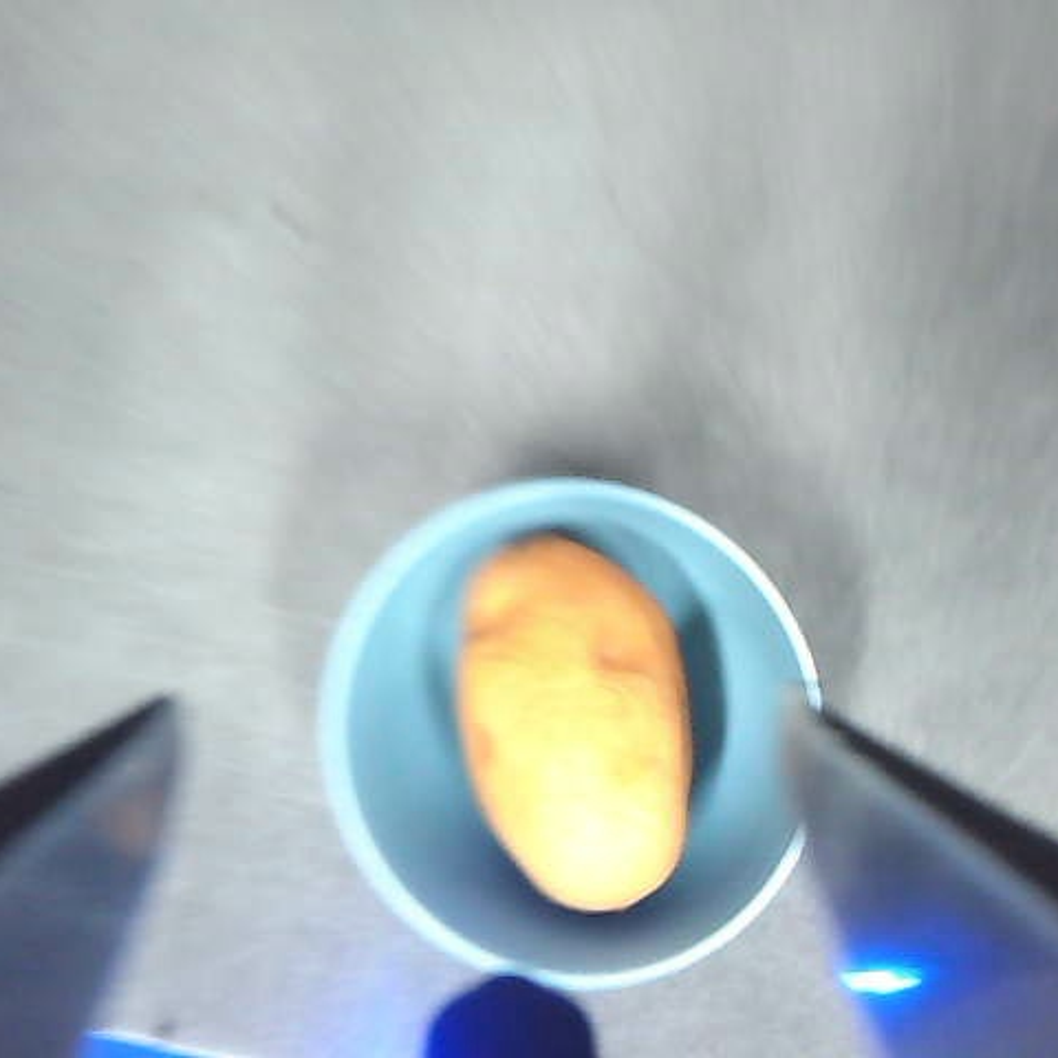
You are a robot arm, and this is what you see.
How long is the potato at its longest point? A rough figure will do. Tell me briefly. Roughly 0.09m.
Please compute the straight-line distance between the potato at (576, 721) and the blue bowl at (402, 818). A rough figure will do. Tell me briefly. 0.06m
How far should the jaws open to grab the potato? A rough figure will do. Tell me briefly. My estimate is 0.06m.
